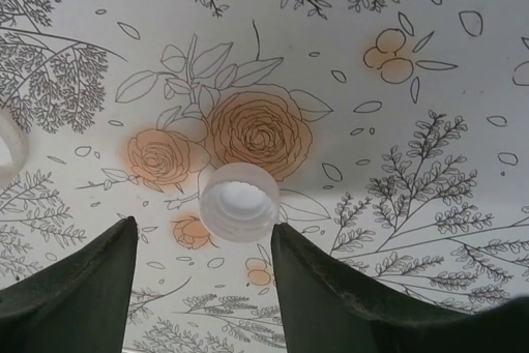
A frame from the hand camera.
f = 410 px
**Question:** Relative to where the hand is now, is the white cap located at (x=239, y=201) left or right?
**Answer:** right

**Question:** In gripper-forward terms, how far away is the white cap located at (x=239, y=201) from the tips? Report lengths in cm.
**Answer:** 1.2

